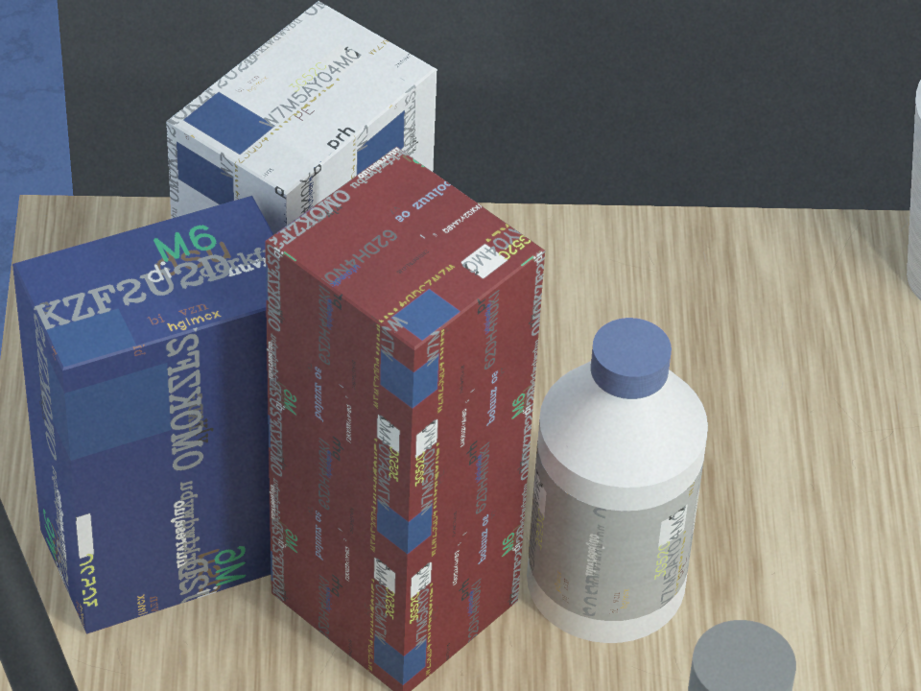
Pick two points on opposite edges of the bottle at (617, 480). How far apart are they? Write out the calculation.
True size ~ 6.4 cm
Edges: (536, 472), (698, 488)
Size in pixels = sqrt((698 - 536)**2 + (488 - 472)**2) = 163 px
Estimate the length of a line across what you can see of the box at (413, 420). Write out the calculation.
True size ~ 10.1 cm
Edges: (267, 409), (530, 429)
Size in pixels = sqrt((530 - 267)**2 + (429 - 409)**2) = 264 px
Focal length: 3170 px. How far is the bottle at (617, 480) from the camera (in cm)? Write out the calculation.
Depth = focal length * true size / size in pixels = 3170 * 6.4 / 163 = 124.5 cm
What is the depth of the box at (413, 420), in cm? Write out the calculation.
Depth = focal length * true size / size in pixels = 3170 * 10.1 / 264 = 121.3 cm
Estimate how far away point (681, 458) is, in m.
1.22
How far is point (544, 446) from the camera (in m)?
1.23
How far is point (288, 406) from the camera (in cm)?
120.0
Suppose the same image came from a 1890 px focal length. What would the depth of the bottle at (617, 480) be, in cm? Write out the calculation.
Depth = focal length * true size / size in pixels = 1890 * 6.4 / 163 = 74.2 cm
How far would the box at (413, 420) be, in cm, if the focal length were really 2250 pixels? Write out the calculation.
Depth = focal length * true size / size in pixels = 2250 * 10.1 / 264 = 86.1 cm
